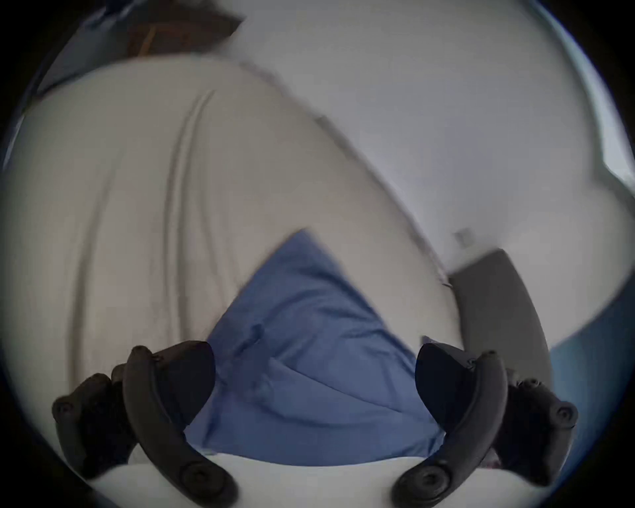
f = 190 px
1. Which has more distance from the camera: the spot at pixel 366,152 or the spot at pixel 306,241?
The spot at pixel 366,152
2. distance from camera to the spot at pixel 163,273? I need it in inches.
Approx. 6.4 inches
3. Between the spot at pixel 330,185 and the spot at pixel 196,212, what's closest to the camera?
The spot at pixel 196,212
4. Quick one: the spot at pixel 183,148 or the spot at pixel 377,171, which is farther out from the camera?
The spot at pixel 377,171
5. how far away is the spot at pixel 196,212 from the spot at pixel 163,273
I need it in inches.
Approx. 3.9 inches
